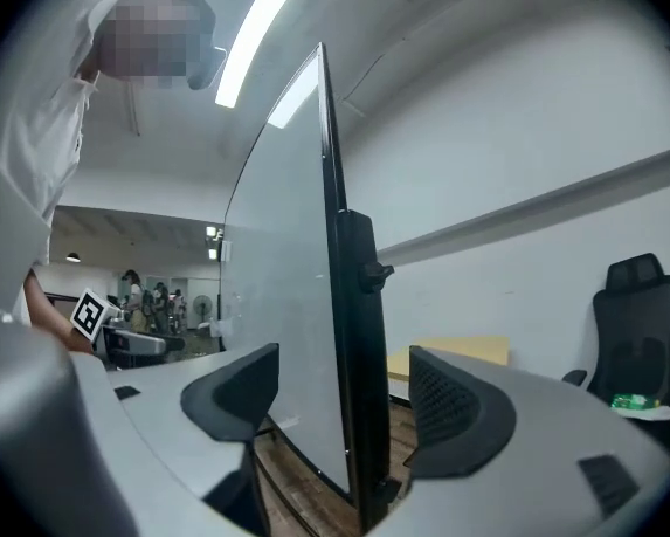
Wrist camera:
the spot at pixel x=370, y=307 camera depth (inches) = 4.7
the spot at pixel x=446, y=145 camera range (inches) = 43.6
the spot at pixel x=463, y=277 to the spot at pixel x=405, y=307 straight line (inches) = 22.3
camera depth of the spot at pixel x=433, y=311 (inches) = 51.0
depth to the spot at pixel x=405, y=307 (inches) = 59.3
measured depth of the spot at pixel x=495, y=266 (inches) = 37.0
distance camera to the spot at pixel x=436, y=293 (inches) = 50.5
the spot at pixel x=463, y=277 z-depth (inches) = 44.1
